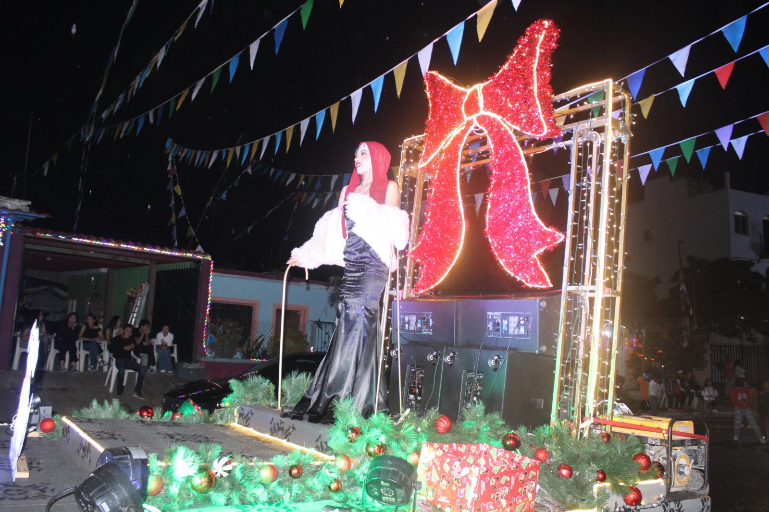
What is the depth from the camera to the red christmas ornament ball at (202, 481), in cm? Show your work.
Edge pixels: (211, 470), (193, 490)
Actual span across the view ≈ 13.0 cm
Span in pixels = √((211 − 193)² + (490 − 470)²) = 27 px
Focal length ≈ 570 px
Depth = focal length × actual span ÷ span in pixels = 570 × 13.0 ÷ 27 = 274.4 cm
